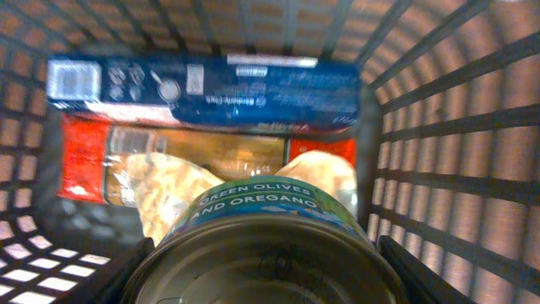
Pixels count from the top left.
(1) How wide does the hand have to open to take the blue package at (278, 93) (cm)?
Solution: 6.0 cm
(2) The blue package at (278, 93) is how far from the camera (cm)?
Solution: 22.4 cm
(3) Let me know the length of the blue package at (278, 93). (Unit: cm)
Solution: 26.2 cm
